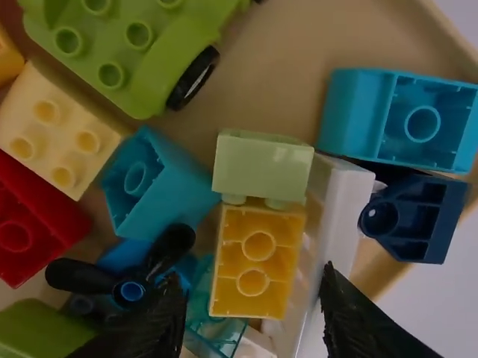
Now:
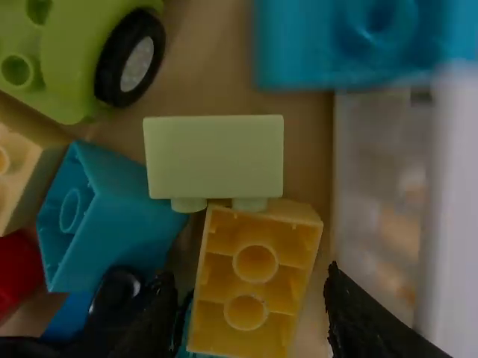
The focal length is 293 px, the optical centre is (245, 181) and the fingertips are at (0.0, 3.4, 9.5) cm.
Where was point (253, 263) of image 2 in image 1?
[255, 247]
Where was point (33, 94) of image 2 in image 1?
[116, 93]
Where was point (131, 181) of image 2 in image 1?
[183, 163]
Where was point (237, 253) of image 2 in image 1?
[245, 239]
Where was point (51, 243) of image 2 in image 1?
[116, 200]
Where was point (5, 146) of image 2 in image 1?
[96, 132]
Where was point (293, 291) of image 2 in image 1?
[285, 265]
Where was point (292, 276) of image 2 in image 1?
[283, 253]
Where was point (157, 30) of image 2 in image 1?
[216, 59]
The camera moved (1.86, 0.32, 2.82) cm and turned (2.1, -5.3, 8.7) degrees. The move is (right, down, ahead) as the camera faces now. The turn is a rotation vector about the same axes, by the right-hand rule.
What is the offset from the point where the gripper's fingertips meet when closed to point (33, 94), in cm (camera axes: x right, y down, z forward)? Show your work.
In image 1: (116, 93)
Lens distortion: small
Corrected for the turn = (116, 93) rotated by (-2.1, 5.3, -8.7) degrees = (138, 125)
Shift in x = 138 - 33 = 105 px
Pixels from centre = 138 - 245 = -107 px
Depth = (focal length * move right - pixels from centre * move ahead) / shift = (293 * 1.86 - (-107) * 2.82) / 105 = (544.98 - (-301.74)) / 105 = 846.72 / 105 = 8.1 cm
Right of the camera = (x - centre x) * depth / focal length = (33 - 245) * 8.1 / 293 = -5.9 cm
Down from the camera = (y - centre y) * depth / focal length = (94 - 181) * 8.1 / 293 = -2.4 cm
From the fingertips = (right, down, depth) - fingertips = (-5.9, -2.4, 8.1) - (0.0, 3.4, 9.5) = (-5.9, -5.8, -1.4) cm
Is that point where the fingertips would close? no
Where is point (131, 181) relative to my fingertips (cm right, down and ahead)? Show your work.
In image 1: (183, 163)
Lens distortion: small
Corrected for the turn = (183, 163) rotated by (-2.1, 5.3, -8.7) degrees = (210, 181)
Shift in x = 210 - 131 = 79 px
Pixels from centre = 210 - 245 = -35 px
Depth = (focal length * move right - pixels from centre * move ahead) / shift = (293 * 1.86 - (-35) * 2.82) / 79 = (544.98 - (-98.7)) / 79 = 643.68 / 79 = 8.1 cm
Right of the camera = (x - centre x) * depth / focal length = (131 - 245) * 8.1 / 293 = -3.2 cm
Down from the camera = (y - centre y) * depth / focal length = (181 - 181) * 8.1 / 293 = 0.0 cm
From the fingertips = (right, down, depth) - fingertips = (-3.2, 0.0, 8.1) - (0.0, 3.4, 9.5) = (-3.2, -3.4, -1.4) cm
Is that point where the fingertips would close? no
